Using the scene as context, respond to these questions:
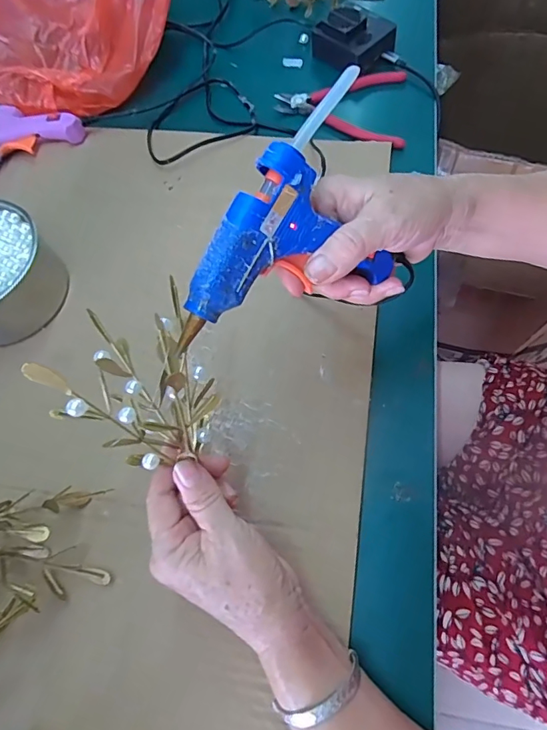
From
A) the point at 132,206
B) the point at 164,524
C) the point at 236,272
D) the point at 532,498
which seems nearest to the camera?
the point at 236,272

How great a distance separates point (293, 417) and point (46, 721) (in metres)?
0.252

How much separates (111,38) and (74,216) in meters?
0.219

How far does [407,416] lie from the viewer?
38.0cm

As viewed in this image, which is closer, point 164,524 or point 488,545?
point 164,524

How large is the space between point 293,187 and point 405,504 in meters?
0.252

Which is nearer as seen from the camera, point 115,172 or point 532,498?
point 532,498

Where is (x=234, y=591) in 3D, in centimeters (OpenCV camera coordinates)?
(-2.1, 12.8, 27.4)

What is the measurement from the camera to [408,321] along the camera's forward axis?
40.4 centimetres

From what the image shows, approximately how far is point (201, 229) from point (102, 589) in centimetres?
31.7

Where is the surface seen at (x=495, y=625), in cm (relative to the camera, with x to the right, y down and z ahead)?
(19.5, 22.8, 40.6)

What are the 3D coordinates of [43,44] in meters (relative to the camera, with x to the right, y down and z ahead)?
(-0.261, -0.368, 0.534)

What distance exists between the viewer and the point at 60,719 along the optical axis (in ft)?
1.071

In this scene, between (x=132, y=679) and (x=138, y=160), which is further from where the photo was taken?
(x=138, y=160)

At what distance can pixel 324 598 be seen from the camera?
337mm

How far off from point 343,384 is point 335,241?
6.14 inches

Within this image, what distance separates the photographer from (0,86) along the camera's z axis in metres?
0.531

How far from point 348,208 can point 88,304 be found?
0.281m

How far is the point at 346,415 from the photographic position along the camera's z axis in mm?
373

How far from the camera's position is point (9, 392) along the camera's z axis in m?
0.433

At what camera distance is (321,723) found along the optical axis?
267 mm

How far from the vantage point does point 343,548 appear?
1.135 feet

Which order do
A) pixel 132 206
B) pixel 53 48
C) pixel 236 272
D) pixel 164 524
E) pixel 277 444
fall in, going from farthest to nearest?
pixel 53 48, pixel 132 206, pixel 277 444, pixel 164 524, pixel 236 272
